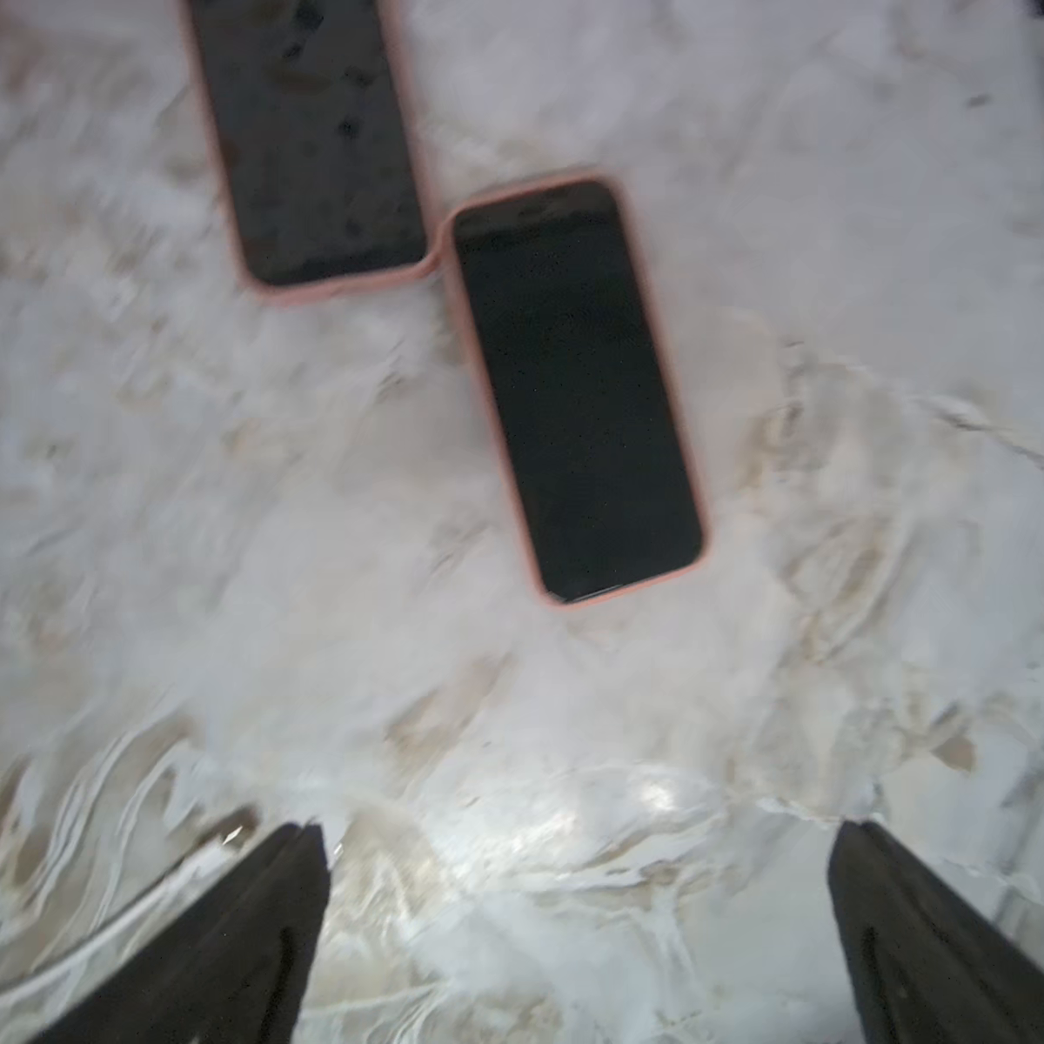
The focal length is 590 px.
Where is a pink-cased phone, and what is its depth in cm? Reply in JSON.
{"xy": [517, 190], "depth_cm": 22.3}
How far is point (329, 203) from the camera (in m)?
0.215
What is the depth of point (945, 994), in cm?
6.9
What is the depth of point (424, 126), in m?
0.230
